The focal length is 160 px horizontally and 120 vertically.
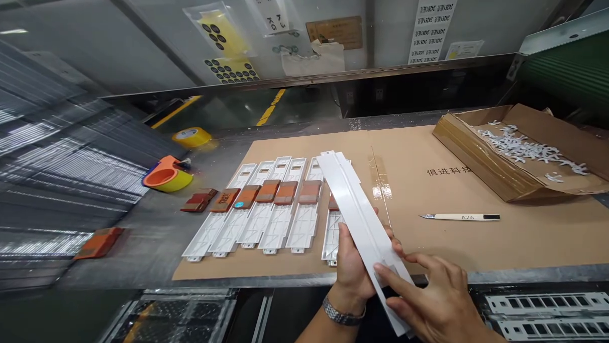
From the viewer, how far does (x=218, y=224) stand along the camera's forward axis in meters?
0.472

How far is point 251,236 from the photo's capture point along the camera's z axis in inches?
16.17

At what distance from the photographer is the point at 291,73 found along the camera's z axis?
53.8 cm

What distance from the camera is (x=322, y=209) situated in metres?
0.378

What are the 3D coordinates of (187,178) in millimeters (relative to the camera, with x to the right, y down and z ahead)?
(-358, 31, 656)

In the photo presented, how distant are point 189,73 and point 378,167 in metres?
0.707

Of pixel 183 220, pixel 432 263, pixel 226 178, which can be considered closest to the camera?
pixel 432 263

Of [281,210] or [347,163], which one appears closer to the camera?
[347,163]

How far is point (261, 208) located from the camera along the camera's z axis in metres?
0.460

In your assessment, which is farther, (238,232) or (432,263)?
(238,232)

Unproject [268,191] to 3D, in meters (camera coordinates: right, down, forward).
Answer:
(-0.086, 0.068, 0.467)

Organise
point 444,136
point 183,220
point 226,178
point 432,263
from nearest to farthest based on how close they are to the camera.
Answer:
point 432,263, point 444,136, point 183,220, point 226,178

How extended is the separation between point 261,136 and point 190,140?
273 mm

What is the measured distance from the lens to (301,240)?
1.166 ft

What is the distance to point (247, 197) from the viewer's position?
18.67 inches

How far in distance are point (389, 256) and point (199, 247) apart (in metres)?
0.422

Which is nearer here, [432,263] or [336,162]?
[432,263]

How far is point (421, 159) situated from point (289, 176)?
1.280 feet

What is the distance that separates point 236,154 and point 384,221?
0.593 meters

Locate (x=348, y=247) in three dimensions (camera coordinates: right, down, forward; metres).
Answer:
(0.058, 0.134, 0.206)

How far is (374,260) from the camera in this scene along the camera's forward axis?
0.195m

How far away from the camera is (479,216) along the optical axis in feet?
0.794

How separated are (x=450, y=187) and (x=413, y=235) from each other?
18.1 centimetres
